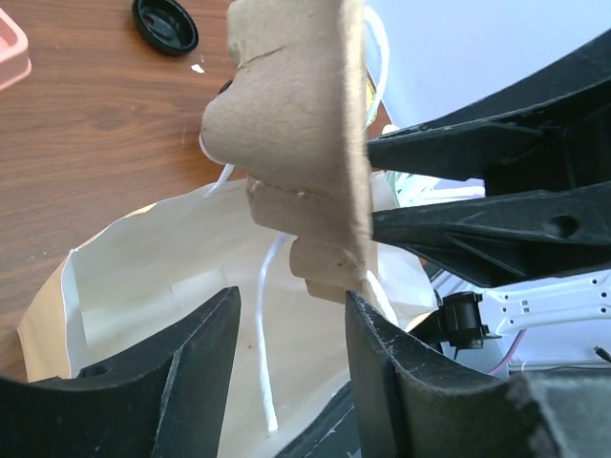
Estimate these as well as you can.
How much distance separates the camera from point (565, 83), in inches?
5
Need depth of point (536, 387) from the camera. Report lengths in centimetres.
3
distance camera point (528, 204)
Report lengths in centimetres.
14
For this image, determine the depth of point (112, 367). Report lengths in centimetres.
7
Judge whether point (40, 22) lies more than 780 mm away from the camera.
No
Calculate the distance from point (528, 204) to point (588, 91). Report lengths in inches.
2
